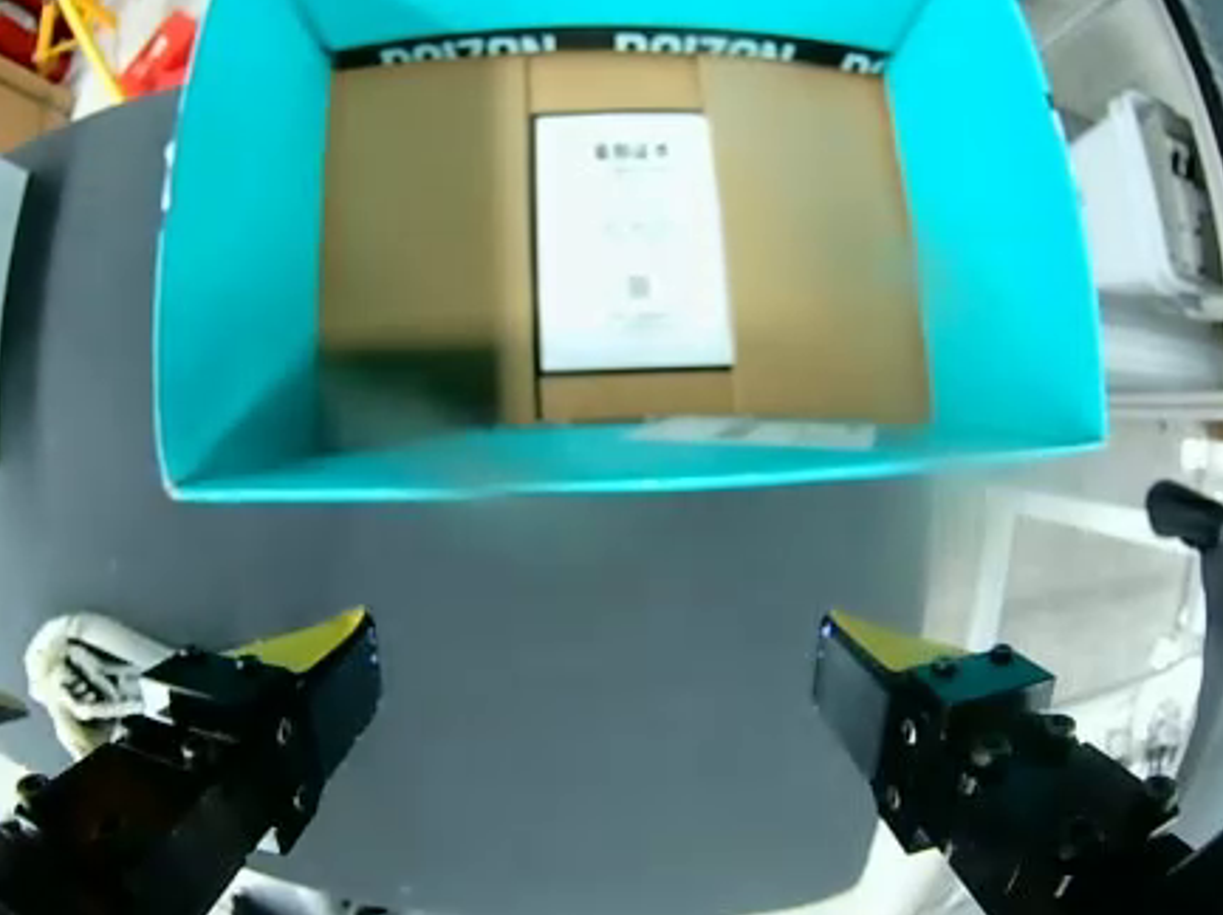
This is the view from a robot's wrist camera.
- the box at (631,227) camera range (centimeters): 34.4
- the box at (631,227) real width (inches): 4.3
